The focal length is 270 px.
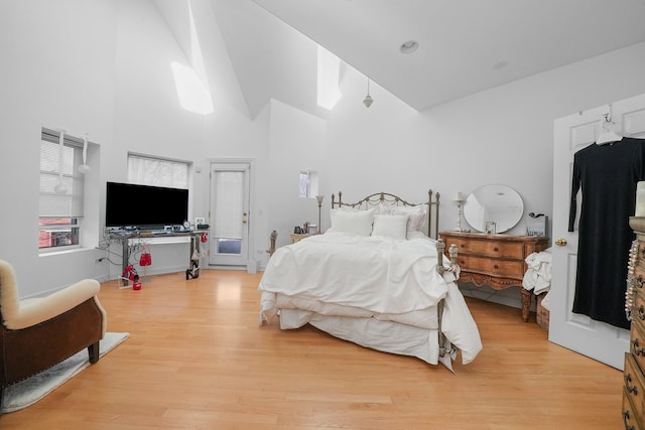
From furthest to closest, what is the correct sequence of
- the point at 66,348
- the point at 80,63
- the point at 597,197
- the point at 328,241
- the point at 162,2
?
1. the point at 162,2
2. the point at 80,63
3. the point at 328,241
4. the point at 597,197
5. the point at 66,348

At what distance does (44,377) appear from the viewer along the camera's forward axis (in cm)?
184

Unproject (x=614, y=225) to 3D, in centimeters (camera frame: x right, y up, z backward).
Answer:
(215, -7, -203)

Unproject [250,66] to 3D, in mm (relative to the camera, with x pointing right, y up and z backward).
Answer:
(-1235, 2538, -4711)

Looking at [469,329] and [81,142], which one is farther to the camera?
[81,142]

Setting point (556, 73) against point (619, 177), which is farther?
point (556, 73)

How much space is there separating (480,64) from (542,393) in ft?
10.5

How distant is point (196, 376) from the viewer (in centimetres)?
190

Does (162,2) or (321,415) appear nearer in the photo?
(321,415)

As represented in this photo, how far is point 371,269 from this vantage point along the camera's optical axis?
2.34 meters

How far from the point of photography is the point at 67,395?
169 centimetres

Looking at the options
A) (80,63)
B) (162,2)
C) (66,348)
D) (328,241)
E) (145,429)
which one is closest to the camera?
(145,429)

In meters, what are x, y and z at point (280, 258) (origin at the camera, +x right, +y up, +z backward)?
(-0.40, -0.42, -2.66)

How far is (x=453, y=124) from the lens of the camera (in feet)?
13.4

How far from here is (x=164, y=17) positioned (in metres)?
4.91

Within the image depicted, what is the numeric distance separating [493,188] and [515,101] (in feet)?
3.68

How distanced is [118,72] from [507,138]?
5881 mm

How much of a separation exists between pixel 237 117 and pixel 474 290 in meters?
5.15

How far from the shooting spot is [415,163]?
450cm

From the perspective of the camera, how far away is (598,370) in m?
2.04

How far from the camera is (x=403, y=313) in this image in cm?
214

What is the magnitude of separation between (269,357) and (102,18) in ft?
17.6

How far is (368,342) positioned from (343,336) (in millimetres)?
251
